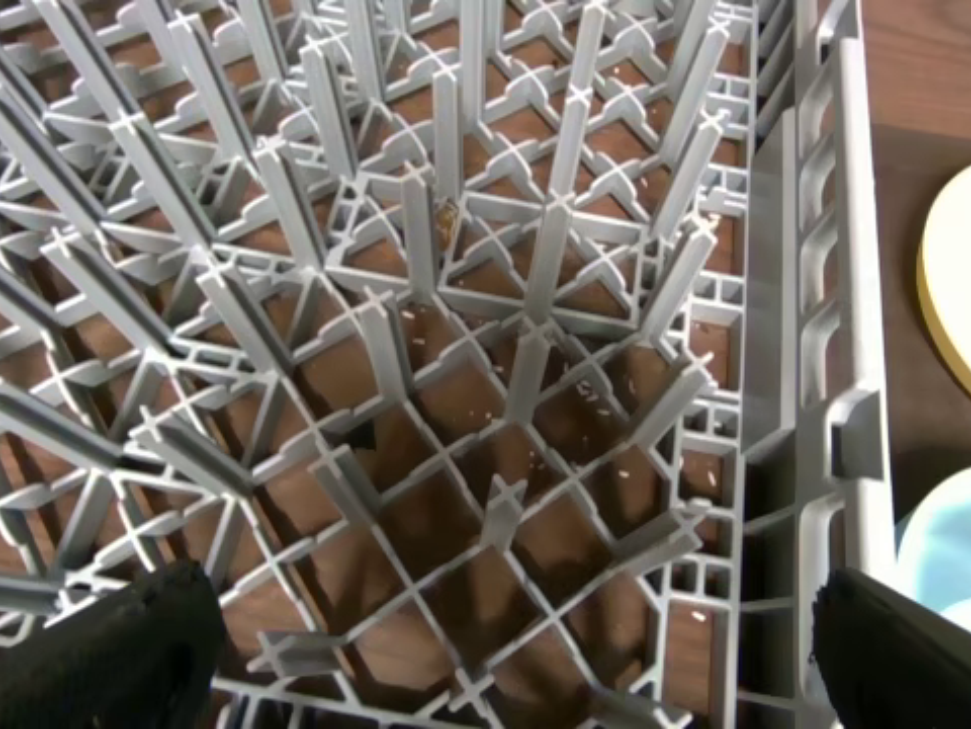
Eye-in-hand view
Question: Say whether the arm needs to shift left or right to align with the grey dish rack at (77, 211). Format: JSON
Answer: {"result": "left"}

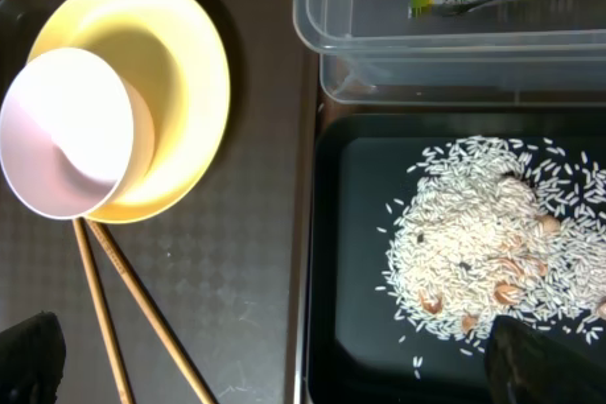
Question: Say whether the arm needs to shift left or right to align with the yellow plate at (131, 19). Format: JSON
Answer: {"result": "left"}

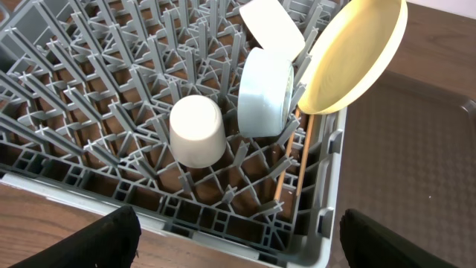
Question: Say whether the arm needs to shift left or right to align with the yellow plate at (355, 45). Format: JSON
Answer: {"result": "right"}

